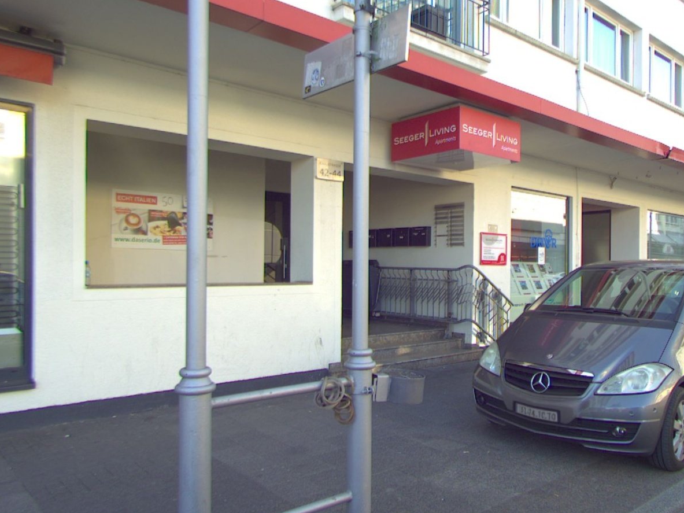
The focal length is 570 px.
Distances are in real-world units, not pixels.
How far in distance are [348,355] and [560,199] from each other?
19.3 ft

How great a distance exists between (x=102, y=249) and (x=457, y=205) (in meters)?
5.19

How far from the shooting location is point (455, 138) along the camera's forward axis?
674cm

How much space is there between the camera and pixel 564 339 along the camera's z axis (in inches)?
182

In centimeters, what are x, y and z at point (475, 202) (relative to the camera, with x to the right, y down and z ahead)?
(213, -83, 894)

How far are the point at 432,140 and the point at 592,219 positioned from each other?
38.1 ft

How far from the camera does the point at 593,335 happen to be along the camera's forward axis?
14.8 ft

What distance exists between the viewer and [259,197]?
8883 millimetres

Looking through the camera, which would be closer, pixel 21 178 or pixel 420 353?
pixel 21 178

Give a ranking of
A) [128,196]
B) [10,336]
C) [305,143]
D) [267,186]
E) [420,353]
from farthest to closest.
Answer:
[267,186] > [420,353] > [128,196] > [305,143] > [10,336]

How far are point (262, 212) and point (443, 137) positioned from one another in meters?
3.25

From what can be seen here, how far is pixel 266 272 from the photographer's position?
8.86m

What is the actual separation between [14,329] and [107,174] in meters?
2.82

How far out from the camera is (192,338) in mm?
6115

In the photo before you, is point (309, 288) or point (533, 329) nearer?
point (533, 329)

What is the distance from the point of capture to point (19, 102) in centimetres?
523

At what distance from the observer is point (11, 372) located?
521 centimetres

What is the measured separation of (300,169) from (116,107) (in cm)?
231

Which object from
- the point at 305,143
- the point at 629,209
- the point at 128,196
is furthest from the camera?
the point at 629,209

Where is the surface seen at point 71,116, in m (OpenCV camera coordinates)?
(-2.43, -1.22, 5.45)

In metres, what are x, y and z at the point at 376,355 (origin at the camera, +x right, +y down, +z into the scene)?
(0.49, 1.33, 7.91)

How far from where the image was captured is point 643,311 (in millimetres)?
4614

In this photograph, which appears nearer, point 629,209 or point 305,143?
point 305,143
